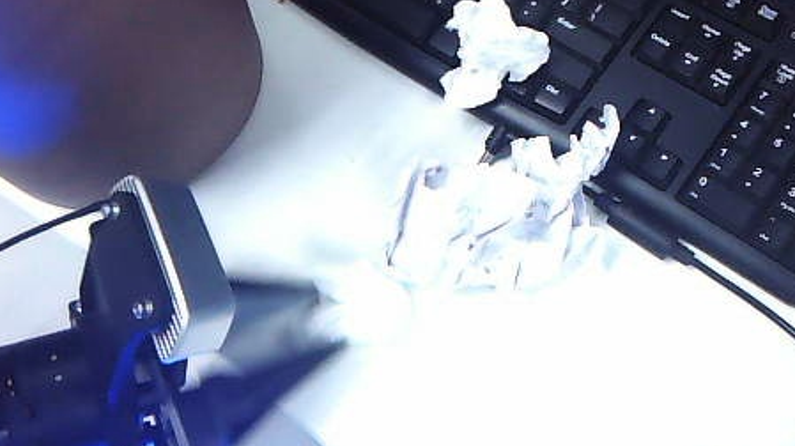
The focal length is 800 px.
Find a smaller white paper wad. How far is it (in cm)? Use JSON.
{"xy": [493, 45], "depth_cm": 42.2}
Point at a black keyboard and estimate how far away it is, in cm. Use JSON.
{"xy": [723, 110], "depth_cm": 42.7}
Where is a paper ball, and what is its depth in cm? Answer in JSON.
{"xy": [493, 218], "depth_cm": 42.7}
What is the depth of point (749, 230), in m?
0.403
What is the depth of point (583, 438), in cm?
38.4
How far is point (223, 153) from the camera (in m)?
0.469
